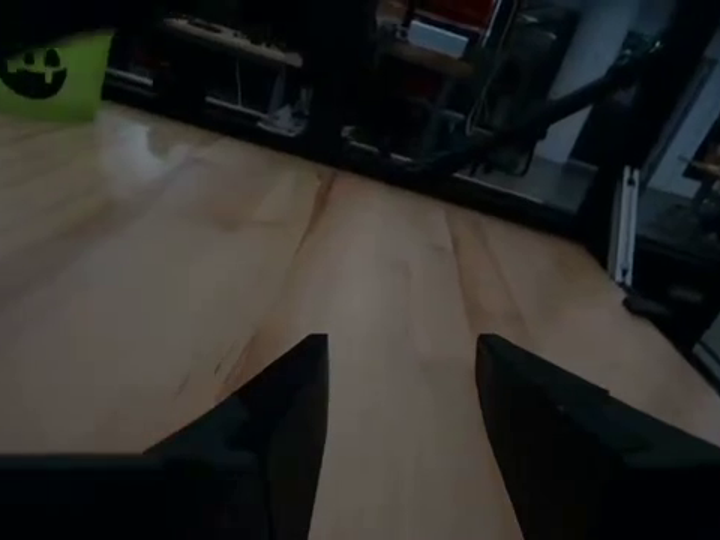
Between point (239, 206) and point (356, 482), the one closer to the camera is point (356, 482).
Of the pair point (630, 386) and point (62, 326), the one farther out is point (630, 386).
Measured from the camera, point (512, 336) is 0.36 m away.
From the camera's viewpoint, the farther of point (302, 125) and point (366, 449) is point (302, 125).
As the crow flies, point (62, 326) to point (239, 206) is 0.21 m.
